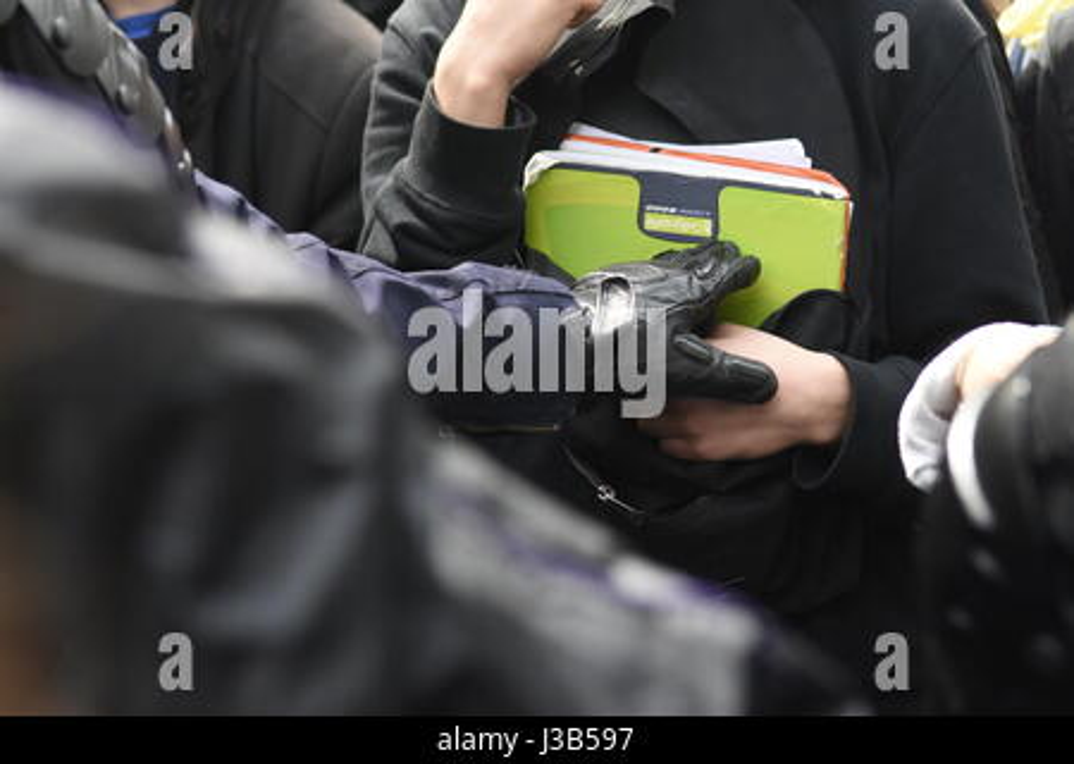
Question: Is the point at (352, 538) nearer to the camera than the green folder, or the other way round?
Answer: the point at (352, 538)

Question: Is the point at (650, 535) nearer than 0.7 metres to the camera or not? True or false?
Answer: false

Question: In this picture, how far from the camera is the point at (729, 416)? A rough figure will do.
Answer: roughly 1.6 metres

